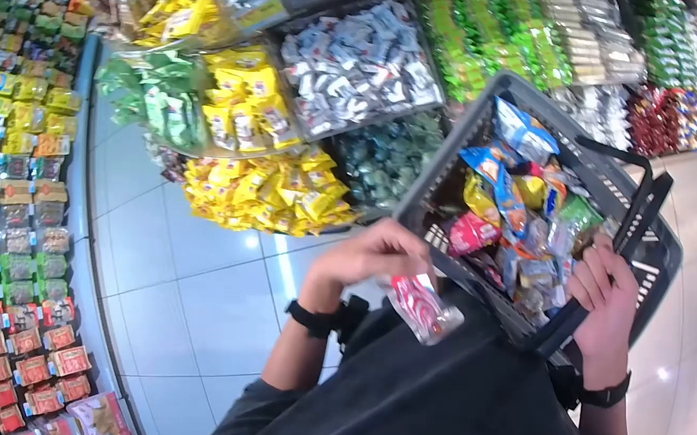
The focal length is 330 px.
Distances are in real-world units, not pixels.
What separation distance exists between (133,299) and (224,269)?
0.757 m

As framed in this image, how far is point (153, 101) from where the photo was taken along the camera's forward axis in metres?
0.653

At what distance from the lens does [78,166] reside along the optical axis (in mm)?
1773

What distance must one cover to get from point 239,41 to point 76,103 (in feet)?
7.436

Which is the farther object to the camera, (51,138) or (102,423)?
(51,138)

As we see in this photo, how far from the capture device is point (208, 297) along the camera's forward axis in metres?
1.625

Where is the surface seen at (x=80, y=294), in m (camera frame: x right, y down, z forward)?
(-1.835, 0.487, 1.630)

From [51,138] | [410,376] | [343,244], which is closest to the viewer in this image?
[410,376]

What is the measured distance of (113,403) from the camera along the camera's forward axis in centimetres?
145.9

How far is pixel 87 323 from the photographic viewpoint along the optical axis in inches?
63.33

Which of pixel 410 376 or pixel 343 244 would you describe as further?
pixel 343 244

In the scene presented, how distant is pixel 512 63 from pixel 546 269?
1.294 feet

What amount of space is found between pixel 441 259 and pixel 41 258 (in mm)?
2183

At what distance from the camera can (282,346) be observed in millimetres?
395

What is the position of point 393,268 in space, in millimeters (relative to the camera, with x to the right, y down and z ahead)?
(46, 52, 328)

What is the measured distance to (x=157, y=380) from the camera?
1.608m

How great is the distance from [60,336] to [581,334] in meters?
2.419

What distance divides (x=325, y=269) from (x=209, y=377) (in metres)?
1.640

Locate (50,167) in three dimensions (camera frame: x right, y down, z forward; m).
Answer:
(-2.026, -0.428, 1.515)

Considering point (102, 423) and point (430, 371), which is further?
point (102, 423)

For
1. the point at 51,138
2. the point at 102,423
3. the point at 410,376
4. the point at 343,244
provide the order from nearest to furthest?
the point at 410,376, the point at 343,244, the point at 102,423, the point at 51,138

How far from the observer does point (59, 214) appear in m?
1.530

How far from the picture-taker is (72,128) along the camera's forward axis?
1.725 m
